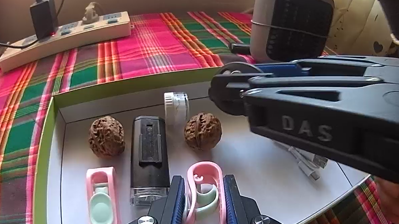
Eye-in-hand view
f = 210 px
How broad is the white cap at <176, 105>?
(1) 8mm (2) 40mm (3) 18mm (4) 4mm
Answer:
(3) 18mm
Along the viewing direction, how far away is the matching pink-and-mint clip at <102, 199>?
(1) 66mm (2) 163mm (3) 104mm (4) 42mm
Answer:
(3) 104mm
Estimate the real-world distance between the mint-green curl at <204, 196> and the matching pink-and-mint clip at <102, 199>.
(1) 90mm (2) 39mm (3) 59mm
Answer:
(3) 59mm
How long do you think the white cap at <176, 105> is?
(1) 17mm (2) 28mm
Answer:
(2) 28mm
